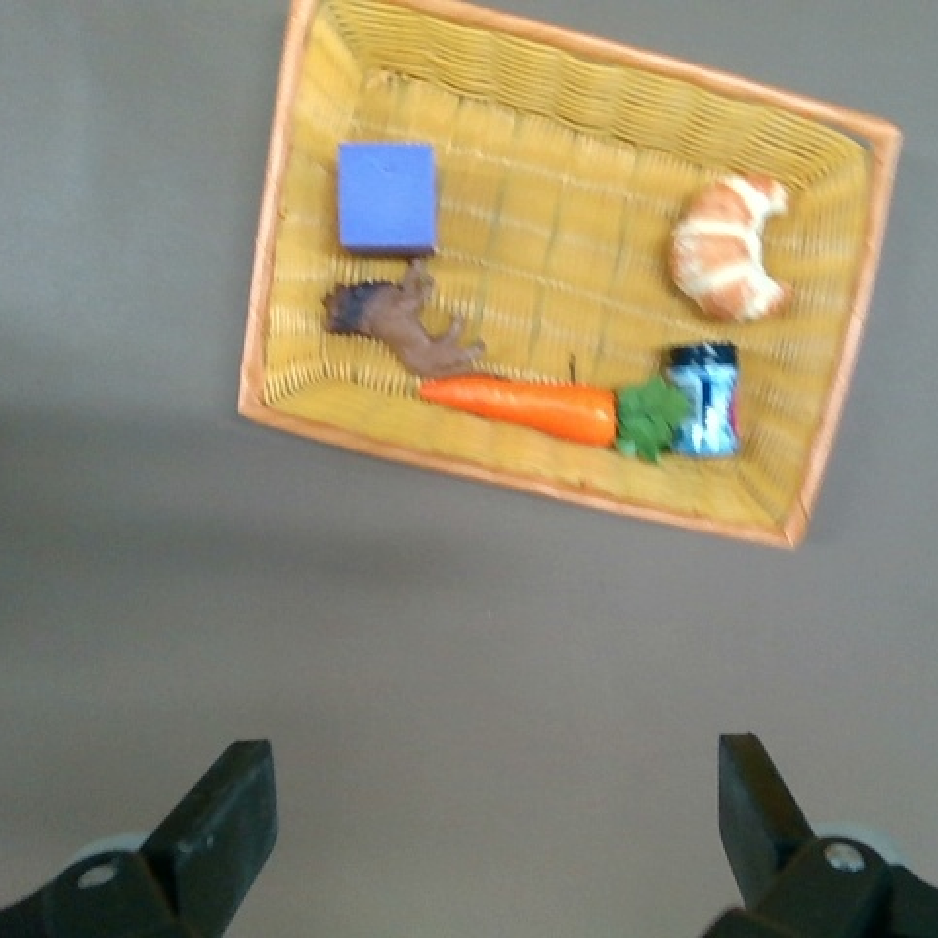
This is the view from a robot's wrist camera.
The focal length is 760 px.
> To get the tool pointing straight at the croissant, which way do I go and by how much?
0.126 m right and 0.175 m up.
> Estimate how much forward motion is left before the fingertips draw even with the croissant.
Looks like 0.366 m.
